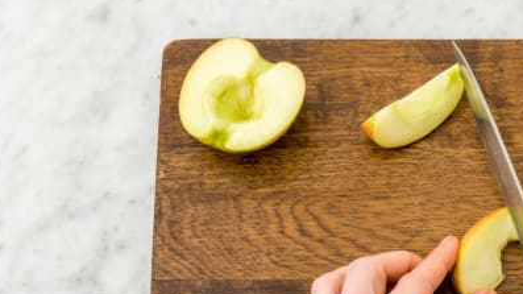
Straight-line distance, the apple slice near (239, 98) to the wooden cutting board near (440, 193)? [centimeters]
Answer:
They're about 14 centimeters apart.
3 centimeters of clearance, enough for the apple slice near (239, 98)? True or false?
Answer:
false
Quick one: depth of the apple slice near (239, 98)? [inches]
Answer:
Close to 35 inches.
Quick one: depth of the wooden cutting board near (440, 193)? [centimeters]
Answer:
The depth is 88 centimeters.
